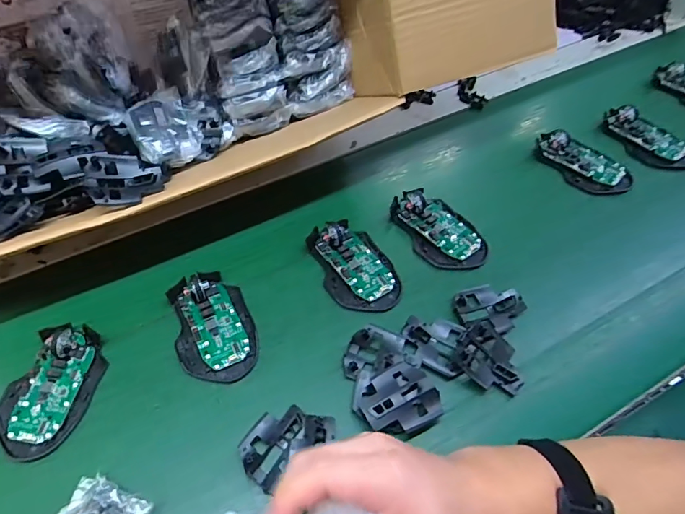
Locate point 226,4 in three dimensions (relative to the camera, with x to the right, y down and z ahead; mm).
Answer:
(-122, -263, 476)

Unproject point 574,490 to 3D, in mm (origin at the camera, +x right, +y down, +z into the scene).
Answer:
(146, 149, 311)

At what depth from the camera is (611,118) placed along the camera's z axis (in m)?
0.662

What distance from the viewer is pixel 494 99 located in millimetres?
694

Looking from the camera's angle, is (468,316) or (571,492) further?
(468,316)

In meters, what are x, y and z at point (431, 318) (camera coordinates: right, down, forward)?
(0.083, 0.059, 0.456)

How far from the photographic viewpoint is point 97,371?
15.85 inches

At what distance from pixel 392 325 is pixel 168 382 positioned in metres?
0.215

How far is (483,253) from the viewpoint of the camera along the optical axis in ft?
1.674

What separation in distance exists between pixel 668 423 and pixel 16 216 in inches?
22.68

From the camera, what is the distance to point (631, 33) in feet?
2.798

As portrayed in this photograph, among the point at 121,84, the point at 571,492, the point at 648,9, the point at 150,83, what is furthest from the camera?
the point at 648,9

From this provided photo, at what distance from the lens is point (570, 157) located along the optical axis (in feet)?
1.980

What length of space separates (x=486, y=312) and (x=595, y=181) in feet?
0.808

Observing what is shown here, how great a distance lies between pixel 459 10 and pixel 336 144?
0.682ft

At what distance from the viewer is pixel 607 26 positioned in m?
0.852

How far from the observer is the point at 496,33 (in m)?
0.494

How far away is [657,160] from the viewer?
61.4 cm

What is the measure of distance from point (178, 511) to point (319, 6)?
51.5cm

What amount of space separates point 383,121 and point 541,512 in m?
0.492

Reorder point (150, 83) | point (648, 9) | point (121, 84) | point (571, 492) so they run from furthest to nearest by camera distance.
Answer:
1. point (648, 9)
2. point (150, 83)
3. point (121, 84)
4. point (571, 492)

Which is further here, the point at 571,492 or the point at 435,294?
the point at 435,294

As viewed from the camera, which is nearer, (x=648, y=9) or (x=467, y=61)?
(x=467, y=61)
